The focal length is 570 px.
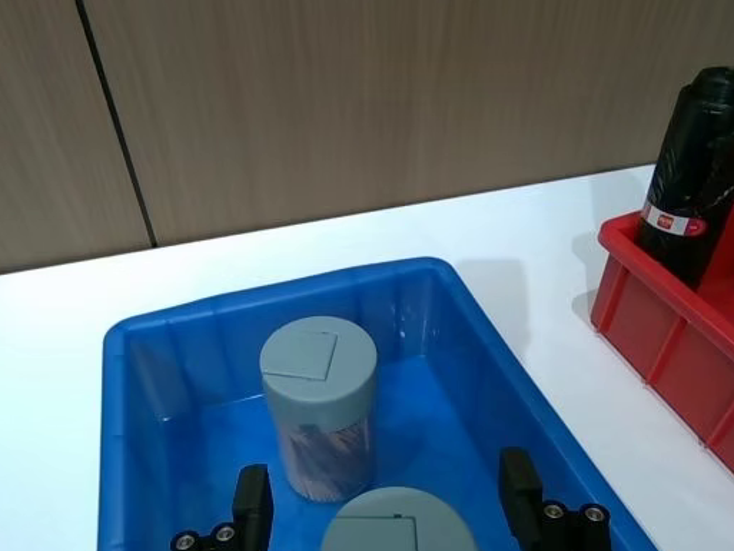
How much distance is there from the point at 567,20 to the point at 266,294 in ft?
1.076

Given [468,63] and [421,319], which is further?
[468,63]

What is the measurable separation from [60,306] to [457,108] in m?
0.335

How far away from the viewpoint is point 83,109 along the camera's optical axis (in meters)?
0.374

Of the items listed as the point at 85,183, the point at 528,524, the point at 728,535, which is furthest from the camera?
the point at 85,183

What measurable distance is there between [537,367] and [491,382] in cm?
10.2

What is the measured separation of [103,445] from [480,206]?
36.7 centimetres

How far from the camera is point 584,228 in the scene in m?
0.470

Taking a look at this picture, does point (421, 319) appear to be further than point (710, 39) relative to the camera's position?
No

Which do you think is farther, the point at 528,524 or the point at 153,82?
the point at 153,82

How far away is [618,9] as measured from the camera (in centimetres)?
44.7

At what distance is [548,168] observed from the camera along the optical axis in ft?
1.717

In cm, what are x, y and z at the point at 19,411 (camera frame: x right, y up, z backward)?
(-20.4, -8.0, -32.3)

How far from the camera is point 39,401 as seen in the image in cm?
32.9

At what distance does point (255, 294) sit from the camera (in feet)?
0.954

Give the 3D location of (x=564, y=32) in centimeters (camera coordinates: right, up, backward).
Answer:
(15.5, 19.0, -44.4)

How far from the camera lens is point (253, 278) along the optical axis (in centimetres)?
41.9

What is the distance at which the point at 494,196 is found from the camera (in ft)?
1.670

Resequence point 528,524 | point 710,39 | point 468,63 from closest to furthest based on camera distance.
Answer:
point 528,524 < point 468,63 < point 710,39

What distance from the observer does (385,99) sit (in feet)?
1.427

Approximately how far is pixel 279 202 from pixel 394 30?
157 millimetres

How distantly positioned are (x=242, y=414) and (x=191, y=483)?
0.047 metres

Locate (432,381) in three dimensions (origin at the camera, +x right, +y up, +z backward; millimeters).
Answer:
(39, -62, -331)
